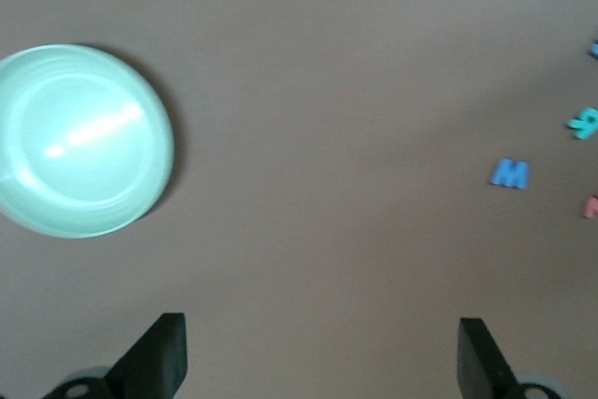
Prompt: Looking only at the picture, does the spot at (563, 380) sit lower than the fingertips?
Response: yes

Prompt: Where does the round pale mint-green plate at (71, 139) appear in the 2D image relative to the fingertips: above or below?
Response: above

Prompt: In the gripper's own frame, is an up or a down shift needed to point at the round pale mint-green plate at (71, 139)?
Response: up

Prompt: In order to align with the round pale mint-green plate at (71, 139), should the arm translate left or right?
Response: left

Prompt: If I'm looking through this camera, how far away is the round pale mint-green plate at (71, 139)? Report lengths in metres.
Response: about 0.492 meters

